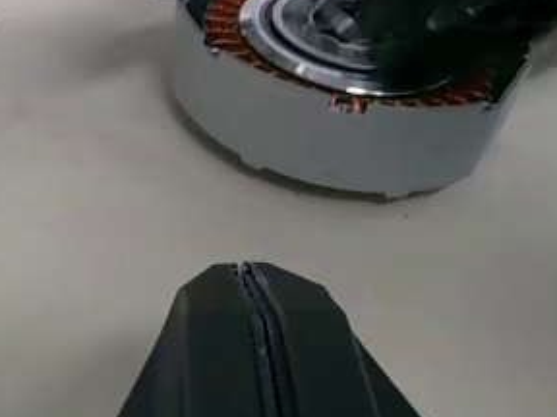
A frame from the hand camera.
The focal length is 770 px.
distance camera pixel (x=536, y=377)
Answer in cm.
15.7

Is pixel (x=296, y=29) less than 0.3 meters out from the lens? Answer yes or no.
yes

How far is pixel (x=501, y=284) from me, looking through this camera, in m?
0.177

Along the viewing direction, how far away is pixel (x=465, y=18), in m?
0.183

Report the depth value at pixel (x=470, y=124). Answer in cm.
18.4

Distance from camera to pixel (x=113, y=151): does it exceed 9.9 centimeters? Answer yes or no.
yes

